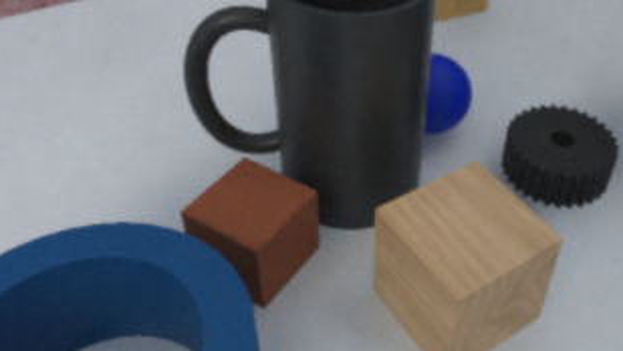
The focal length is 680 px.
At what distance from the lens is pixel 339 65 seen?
0.25 m

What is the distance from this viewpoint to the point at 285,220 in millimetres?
273

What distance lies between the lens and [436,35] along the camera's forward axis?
16.99 inches

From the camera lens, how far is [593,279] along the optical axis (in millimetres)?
288

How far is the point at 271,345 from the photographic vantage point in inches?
10.90

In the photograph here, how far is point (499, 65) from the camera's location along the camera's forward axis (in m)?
0.41

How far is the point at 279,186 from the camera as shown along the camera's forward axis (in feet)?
0.94

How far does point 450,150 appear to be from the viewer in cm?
35.2

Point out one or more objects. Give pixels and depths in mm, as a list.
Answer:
- mug (335,69): 255 mm
- ball (446,95): 331 mm
- cube (462,265): 236 mm
- gear (557,166): 310 mm
